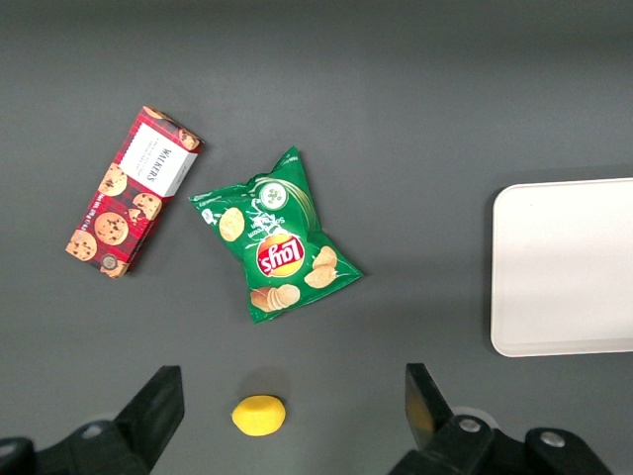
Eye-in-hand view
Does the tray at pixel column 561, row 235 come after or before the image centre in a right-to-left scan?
before
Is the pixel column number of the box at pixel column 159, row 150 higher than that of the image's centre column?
no
